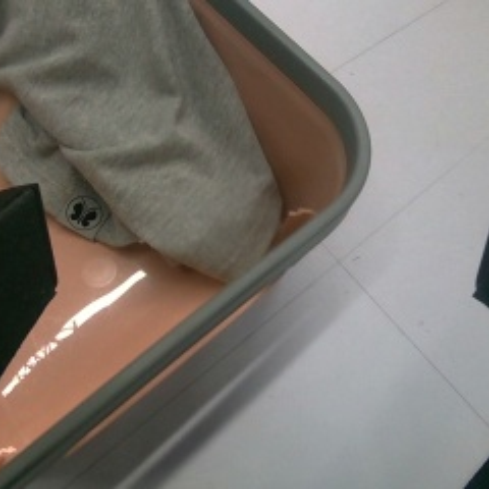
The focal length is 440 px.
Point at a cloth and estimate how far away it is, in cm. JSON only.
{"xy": [127, 135], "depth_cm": 18.9}
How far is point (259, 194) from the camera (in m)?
0.192
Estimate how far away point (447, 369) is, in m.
0.206
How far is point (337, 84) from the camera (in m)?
0.150
